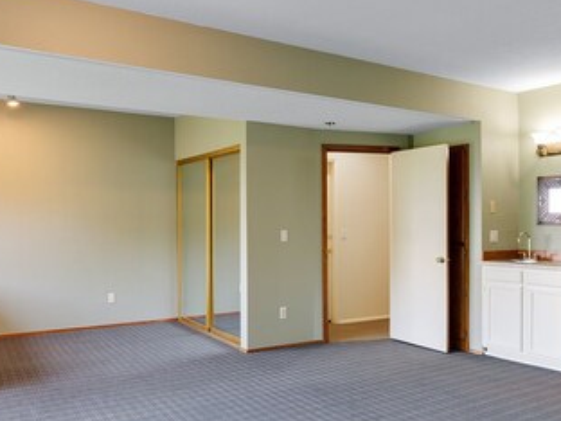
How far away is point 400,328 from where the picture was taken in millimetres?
5929

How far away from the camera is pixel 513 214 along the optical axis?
5621mm

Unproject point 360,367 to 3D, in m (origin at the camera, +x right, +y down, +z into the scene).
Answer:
(0.71, 1.39, 4.89)

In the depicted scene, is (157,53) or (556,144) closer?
(157,53)

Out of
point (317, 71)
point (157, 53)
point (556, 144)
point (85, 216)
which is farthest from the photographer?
point (85, 216)

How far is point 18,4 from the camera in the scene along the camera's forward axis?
3196 mm

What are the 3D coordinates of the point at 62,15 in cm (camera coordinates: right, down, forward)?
(-128, -114, 332)

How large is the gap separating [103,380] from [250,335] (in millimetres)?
1489

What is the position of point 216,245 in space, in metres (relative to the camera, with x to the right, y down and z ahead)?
(-0.84, 0.47, 7.41)

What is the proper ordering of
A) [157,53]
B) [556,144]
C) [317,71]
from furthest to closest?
[556,144], [317,71], [157,53]

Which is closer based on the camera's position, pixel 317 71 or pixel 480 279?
pixel 317 71

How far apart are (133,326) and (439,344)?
142 inches

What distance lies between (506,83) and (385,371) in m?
2.93

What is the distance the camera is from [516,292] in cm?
507

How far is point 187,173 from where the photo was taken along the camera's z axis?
23.9 feet

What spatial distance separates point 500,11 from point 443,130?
7.75 feet

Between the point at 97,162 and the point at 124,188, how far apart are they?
1.42 ft

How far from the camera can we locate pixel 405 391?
4.19 m

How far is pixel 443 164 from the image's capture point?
5.43 meters

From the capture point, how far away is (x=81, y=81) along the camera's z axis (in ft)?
12.9

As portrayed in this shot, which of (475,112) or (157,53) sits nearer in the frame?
(157,53)

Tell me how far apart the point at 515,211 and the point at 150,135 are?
436 cm

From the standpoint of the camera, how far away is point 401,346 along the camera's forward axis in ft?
18.8
